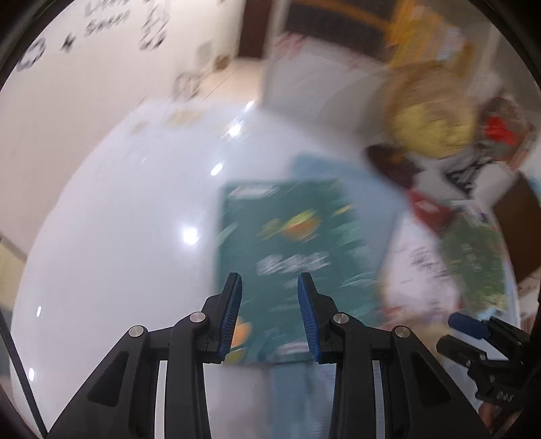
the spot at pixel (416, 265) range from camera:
24 centimetres
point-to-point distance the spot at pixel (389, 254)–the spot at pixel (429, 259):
8 centimetres
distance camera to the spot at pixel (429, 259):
24 centimetres
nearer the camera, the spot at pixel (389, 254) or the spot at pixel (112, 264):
the spot at pixel (112, 264)
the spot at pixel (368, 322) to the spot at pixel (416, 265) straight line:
12 centimetres
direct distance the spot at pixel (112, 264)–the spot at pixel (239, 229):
16 centimetres
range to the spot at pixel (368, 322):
19 centimetres
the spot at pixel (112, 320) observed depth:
16 centimetres
